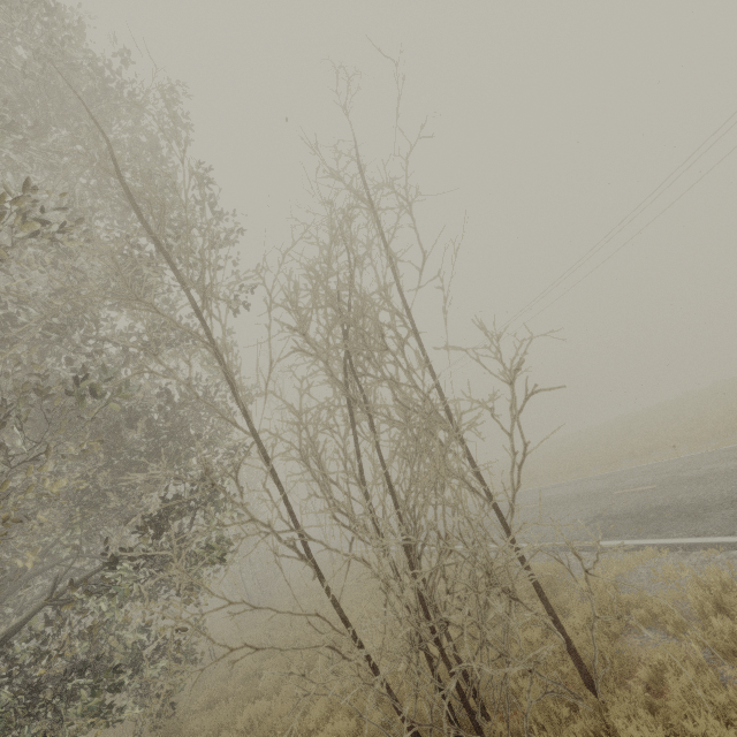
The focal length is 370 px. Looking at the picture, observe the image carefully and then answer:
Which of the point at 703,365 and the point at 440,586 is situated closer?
the point at 440,586

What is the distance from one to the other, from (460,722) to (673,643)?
10.3 feet

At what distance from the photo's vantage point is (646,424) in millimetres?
22719

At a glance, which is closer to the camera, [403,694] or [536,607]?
[403,694]

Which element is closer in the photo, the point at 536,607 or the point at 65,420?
the point at 65,420

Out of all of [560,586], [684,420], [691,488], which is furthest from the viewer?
[684,420]

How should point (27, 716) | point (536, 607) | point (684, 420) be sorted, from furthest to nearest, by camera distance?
point (684, 420), point (536, 607), point (27, 716)

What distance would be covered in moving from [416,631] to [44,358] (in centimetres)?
907

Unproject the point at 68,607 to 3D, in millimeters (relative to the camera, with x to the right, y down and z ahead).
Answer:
(-4703, 3746, 5777)

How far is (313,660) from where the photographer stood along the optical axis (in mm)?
10164

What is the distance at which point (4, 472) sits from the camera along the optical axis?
201 inches

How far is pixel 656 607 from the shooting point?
5742mm

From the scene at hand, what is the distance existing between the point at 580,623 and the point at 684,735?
228 cm

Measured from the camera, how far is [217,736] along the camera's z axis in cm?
879

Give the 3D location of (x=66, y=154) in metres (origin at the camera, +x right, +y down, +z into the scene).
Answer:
(-6.44, -4.55, 7.85)

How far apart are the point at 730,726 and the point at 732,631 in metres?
1.21

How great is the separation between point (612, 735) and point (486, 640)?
177 cm

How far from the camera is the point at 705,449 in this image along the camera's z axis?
14.1 metres

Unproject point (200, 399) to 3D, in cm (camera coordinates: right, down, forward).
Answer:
(-257, 47, 565)

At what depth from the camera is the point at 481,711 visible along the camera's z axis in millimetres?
5121

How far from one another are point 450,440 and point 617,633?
4401 mm

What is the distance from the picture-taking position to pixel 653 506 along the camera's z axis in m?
10.2
